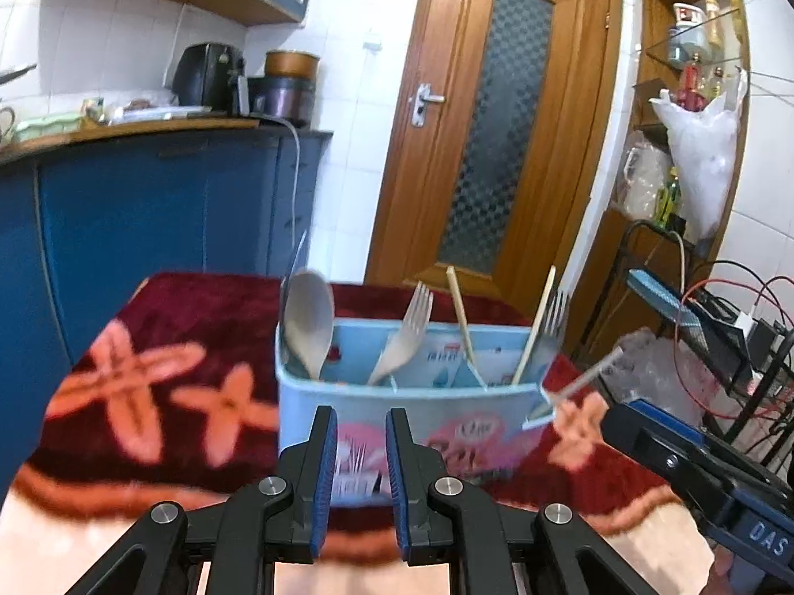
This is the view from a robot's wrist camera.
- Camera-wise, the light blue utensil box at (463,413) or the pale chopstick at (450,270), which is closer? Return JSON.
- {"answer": "light blue utensil box"}
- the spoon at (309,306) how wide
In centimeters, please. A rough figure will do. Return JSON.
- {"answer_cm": 3}
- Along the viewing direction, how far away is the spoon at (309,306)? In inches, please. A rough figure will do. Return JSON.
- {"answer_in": 8}
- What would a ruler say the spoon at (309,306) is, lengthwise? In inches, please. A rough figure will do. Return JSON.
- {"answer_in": 2}
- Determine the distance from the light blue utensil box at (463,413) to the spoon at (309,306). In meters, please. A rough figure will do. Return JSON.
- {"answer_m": 0.10}
